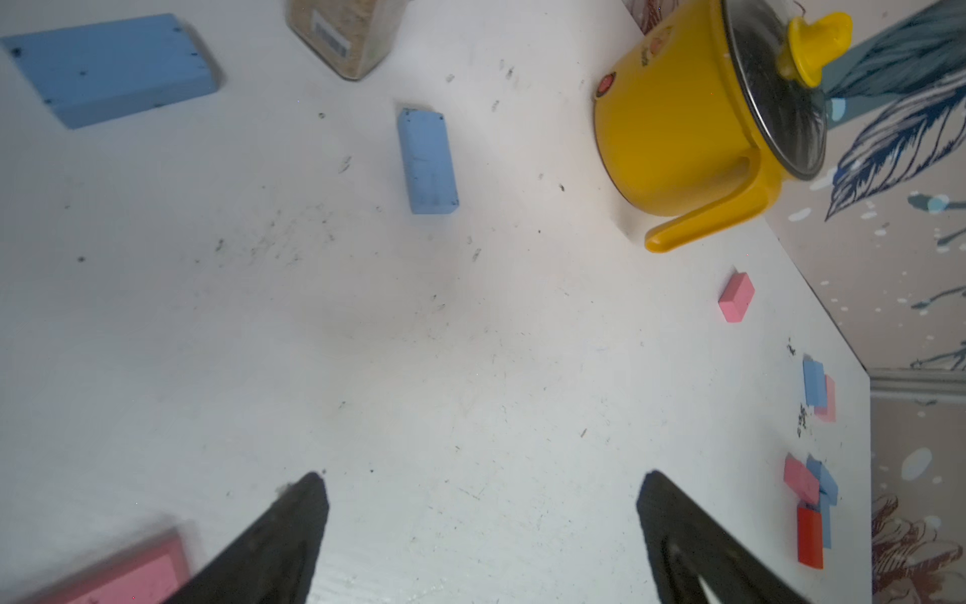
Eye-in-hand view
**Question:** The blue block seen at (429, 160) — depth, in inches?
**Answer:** 8.5in

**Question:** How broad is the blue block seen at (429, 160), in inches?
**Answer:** 1.3in

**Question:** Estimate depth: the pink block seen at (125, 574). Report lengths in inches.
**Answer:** 5.0in

